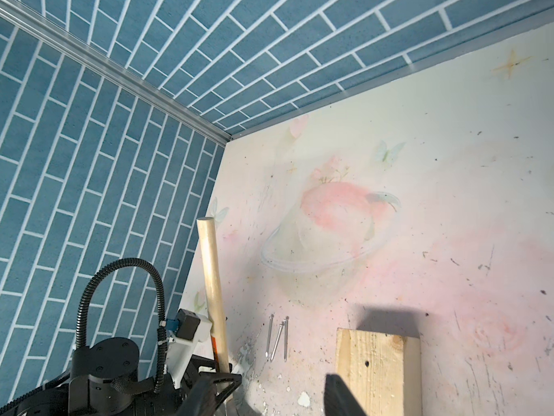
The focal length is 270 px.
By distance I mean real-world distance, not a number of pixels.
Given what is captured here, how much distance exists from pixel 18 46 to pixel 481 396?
94.7cm

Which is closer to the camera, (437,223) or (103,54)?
(437,223)

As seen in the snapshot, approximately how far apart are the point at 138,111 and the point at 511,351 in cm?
84.3

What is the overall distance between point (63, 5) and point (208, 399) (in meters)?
0.746

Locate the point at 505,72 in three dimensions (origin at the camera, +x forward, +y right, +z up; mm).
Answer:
(334, 255, 140)

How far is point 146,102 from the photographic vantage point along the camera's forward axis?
75.1 centimetres

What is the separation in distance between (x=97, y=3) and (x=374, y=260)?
639mm

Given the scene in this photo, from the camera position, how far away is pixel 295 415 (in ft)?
1.215

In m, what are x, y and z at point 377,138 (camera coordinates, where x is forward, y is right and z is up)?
(0.431, 0.151, 0.095)

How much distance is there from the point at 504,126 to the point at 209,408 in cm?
38.0

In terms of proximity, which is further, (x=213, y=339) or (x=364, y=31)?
(x=364, y=31)

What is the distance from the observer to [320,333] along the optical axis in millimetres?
387

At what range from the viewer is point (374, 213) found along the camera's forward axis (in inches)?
15.43

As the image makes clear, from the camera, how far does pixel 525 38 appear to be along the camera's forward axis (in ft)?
1.085

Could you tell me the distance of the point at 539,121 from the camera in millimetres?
295

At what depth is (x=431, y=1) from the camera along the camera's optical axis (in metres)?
0.366

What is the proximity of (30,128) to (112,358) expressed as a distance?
57.0cm

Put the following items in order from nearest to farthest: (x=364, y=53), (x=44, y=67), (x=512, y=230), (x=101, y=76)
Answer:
(x=512, y=230) < (x=364, y=53) < (x=44, y=67) < (x=101, y=76)

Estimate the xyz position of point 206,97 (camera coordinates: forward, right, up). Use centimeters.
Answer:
(71.4, -18.3, 26.1)

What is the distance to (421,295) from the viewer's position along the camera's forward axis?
1.027ft

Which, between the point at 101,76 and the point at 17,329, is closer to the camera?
the point at 17,329

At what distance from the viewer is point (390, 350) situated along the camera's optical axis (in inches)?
10.91

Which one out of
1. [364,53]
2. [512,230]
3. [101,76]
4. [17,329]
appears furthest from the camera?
[101,76]
